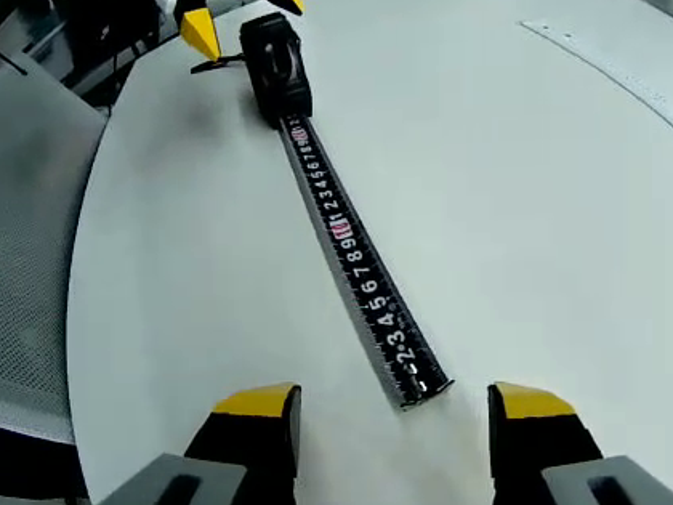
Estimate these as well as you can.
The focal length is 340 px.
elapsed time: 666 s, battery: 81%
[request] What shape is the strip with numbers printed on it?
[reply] It is a long, narrow, straight strip.
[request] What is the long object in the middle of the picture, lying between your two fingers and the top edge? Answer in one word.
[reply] Ruler
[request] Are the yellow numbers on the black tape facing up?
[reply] The numbers are mostly white, not yellow.
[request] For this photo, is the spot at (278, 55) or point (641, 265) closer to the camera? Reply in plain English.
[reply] The spot at (278, 55) and point (641, 265) differ in depth, and the closer of them is point (641, 265).
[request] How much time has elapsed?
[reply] 666 s
